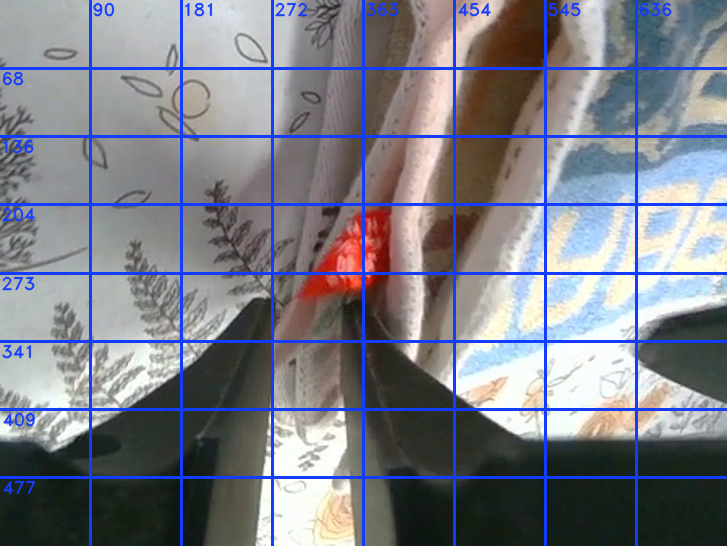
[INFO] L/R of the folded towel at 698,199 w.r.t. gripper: right
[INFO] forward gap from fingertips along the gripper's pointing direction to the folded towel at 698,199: 6.7 centimeters
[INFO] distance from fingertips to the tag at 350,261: 2.3 centimeters
